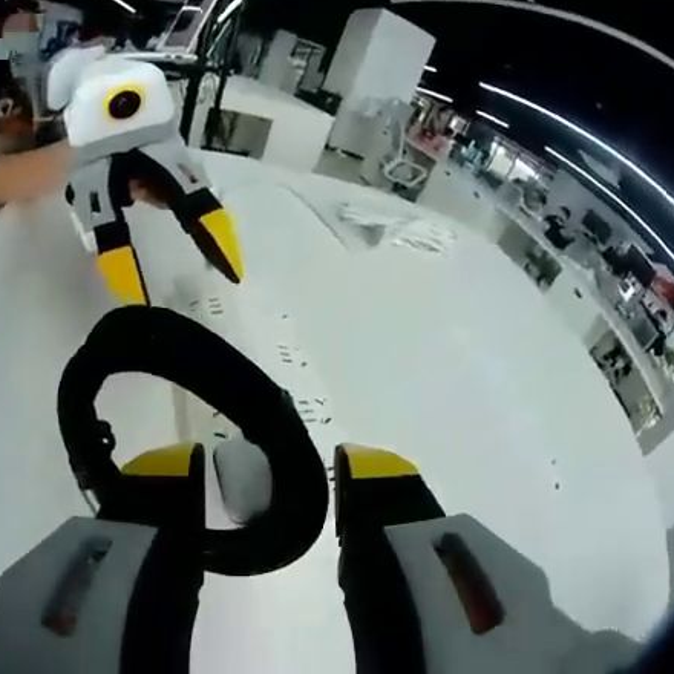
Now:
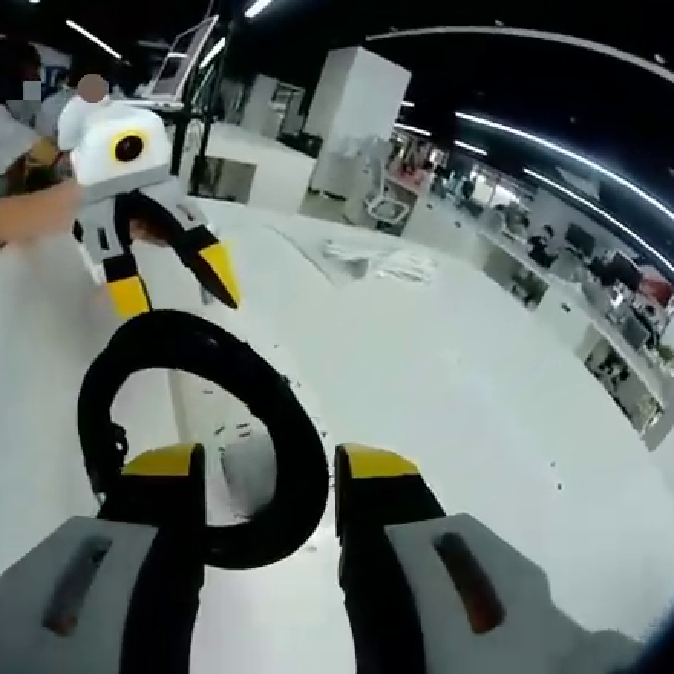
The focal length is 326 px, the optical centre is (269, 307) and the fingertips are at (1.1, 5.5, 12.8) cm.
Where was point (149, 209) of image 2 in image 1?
[149, 168]
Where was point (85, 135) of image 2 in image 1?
[77, 91]
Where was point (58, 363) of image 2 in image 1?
[50, 334]
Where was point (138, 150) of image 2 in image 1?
[135, 107]
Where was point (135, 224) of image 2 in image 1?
[136, 184]
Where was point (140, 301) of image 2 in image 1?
[131, 275]
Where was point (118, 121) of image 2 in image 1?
[114, 76]
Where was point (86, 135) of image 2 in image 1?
[78, 91]
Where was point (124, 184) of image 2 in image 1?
[120, 143]
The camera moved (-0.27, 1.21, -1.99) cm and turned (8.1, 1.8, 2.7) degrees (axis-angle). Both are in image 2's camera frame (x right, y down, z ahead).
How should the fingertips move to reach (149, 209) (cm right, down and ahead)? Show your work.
Same point in image 1: (149, 168)
Lens distortion: too large to triangulate
Depth by eye ≈ 25.1 cm
Right of the camera ≈ -10.1 cm
Down from the camera ≈ -8.2 cm
Offset = (right, down, depth) - fingertips = (-10.1, -8.2, 25.1) - (1.1, 5.5, 12.8) = (-11.2, -13.7, 12.3) cm
Between the fingers? no
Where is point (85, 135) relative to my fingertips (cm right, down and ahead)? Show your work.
Same point in image 1: (77, 91)
Lens distortion: too large to triangulate
Depth by eye ≈ 19.5 cm
Right of the camera ≈ -14.2 cm
Down from the camera ≈ -13.2 cm
Offset = (right, down, depth) - fingertips = (-14.2, -13.2, 19.5) - (1.1, 5.5, 12.8) = (-15.3, -18.7, 6.7) cm
Between the fingers? no
